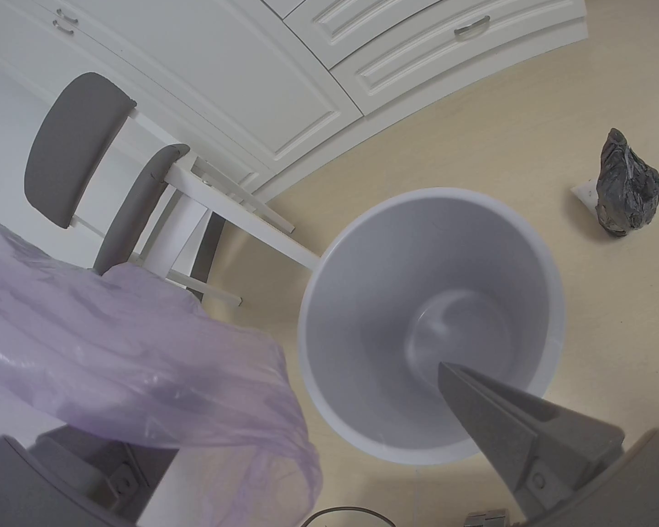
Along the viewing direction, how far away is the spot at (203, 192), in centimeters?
About 27.4 cm.
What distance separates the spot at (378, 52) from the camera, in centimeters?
About 47.8 cm.
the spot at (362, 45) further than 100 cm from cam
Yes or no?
No.
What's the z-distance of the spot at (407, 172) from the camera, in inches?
About 22.1 in.
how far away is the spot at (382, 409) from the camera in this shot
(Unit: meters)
About 0.218 m.
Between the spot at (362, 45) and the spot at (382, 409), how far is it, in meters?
About 0.748 m.
